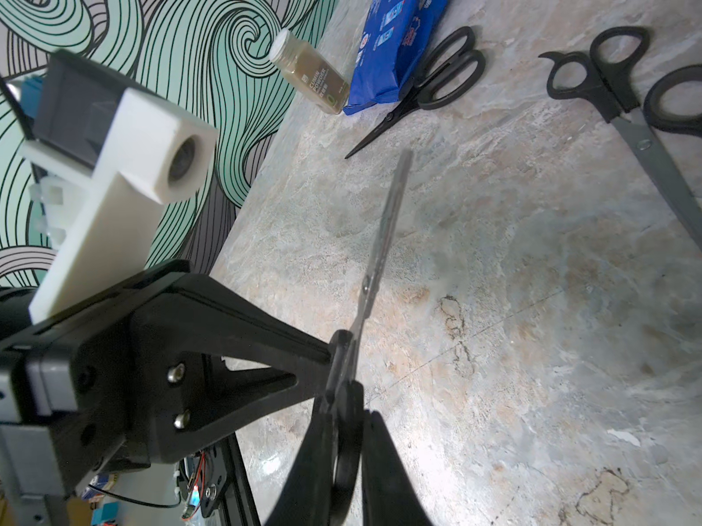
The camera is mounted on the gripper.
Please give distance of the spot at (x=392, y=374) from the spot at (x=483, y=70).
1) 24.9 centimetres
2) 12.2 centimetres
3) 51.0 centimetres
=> 1
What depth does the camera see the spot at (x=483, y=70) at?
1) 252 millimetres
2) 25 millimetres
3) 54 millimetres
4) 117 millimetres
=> 1
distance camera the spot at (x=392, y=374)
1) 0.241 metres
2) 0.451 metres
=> 1
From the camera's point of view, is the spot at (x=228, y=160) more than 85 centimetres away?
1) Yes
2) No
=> 2
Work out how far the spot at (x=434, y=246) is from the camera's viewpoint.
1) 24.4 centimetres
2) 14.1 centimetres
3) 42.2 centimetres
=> 1
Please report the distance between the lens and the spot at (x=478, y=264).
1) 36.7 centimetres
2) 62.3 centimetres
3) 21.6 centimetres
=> 3
